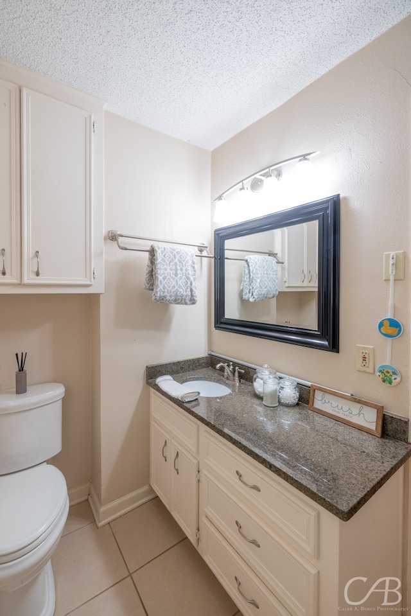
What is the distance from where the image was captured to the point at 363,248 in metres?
1.11

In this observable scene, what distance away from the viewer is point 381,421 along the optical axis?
1.02m

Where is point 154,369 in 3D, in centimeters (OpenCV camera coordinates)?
(-33, 39, 169)

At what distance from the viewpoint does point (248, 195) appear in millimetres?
1584

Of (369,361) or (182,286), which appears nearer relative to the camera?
(369,361)

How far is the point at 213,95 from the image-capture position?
54.9 inches

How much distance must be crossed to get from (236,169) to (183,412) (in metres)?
1.51

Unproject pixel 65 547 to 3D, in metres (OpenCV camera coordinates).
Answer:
(-0.75, 1.28, 1.42)

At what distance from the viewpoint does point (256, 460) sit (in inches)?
35.9

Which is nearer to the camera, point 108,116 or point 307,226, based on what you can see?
point 307,226

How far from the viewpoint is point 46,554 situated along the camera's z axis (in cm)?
99

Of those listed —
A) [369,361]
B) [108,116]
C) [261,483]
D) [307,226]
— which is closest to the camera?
[261,483]

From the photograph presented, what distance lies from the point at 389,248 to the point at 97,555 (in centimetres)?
201

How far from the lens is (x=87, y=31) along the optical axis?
107 centimetres

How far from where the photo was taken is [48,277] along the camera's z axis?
1.29m

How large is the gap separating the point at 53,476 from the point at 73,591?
50cm

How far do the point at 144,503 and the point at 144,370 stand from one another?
87 centimetres

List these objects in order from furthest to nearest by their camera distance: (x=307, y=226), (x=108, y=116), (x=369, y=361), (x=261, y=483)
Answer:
1. (x=108, y=116)
2. (x=307, y=226)
3. (x=369, y=361)
4. (x=261, y=483)

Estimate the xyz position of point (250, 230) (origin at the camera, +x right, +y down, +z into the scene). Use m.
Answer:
(0.27, -0.46, 1.60)

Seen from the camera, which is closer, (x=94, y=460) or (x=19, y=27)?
(x=19, y=27)

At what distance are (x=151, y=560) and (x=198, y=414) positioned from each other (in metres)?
0.86

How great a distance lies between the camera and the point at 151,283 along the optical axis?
4.99ft

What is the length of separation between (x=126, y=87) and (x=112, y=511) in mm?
2373
